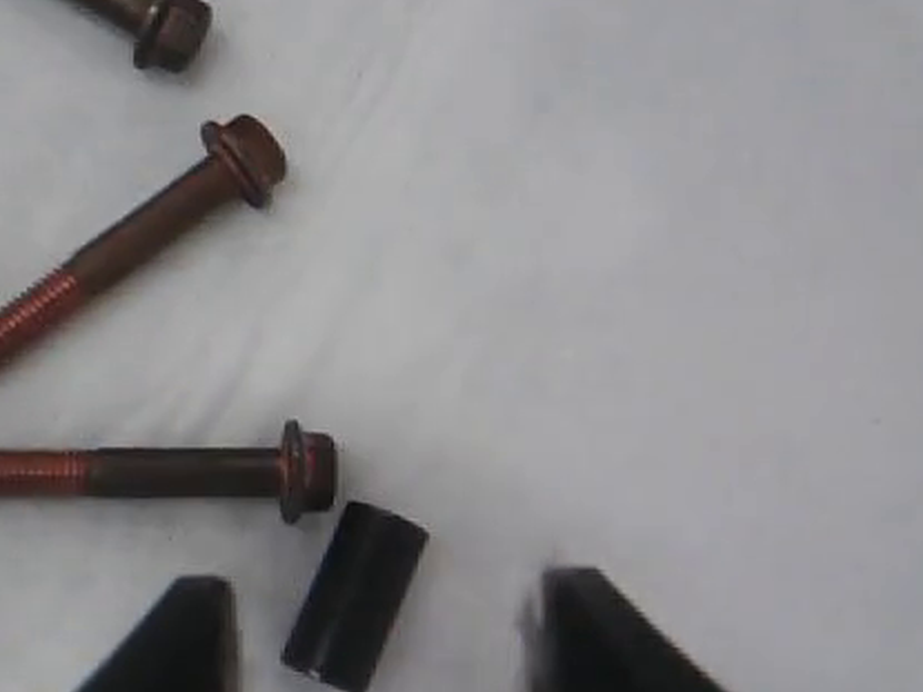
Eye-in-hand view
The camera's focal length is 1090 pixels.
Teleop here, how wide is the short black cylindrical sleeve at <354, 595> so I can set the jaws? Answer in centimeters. ~1.7 centimeters
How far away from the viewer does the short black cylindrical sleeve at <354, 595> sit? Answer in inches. ~8.2 inches
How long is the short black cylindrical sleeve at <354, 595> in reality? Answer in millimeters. ~34 millimeters
